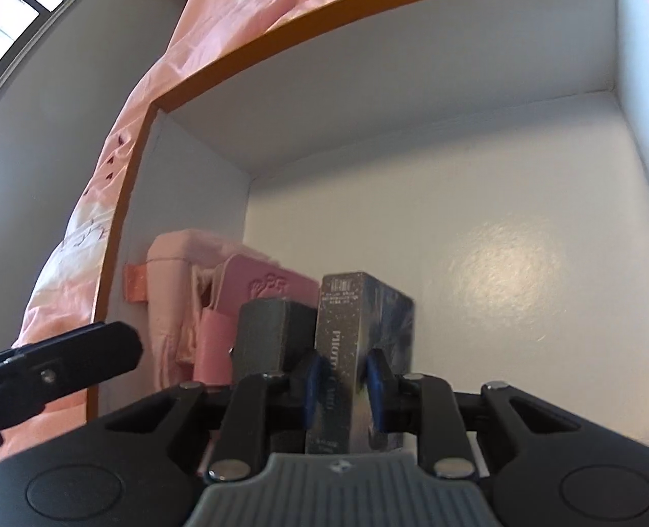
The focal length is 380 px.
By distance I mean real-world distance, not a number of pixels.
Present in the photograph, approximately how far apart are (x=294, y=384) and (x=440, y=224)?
0.522 feet

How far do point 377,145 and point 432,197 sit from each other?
62 mm

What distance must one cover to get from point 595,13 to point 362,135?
7.18 inches

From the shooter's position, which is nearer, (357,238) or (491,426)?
(491,426)

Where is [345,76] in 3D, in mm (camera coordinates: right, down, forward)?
(12, -113, 215)

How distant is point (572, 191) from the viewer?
0.187 meters

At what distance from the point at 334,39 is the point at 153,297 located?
0.175 meters

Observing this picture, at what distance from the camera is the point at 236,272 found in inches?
7.71

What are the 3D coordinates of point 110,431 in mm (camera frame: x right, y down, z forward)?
(-42, 33, 62)

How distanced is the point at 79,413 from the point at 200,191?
21.2 centimetres

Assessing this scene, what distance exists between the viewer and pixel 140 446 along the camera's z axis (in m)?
0.059

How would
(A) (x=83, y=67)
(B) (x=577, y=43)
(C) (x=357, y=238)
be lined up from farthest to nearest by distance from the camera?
(A) (x=83, y=67)
(C) (x=357, y=238)
(B) (x=577, y=43)

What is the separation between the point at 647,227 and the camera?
0.157m

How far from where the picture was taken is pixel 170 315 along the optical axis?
19.7cm

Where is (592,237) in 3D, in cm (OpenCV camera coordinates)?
(14.6, -1.4, 17.5)

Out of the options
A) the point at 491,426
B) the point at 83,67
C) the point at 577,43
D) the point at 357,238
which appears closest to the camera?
the point at 491,426

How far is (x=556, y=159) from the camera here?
0.197 meters

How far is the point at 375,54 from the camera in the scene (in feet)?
0.648

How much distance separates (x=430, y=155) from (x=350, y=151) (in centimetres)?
6.3

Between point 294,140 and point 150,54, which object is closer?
point 294,140

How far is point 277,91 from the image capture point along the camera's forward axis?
8.98 inches

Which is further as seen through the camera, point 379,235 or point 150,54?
point 150,54

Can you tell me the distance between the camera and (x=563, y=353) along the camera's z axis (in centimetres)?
16.7
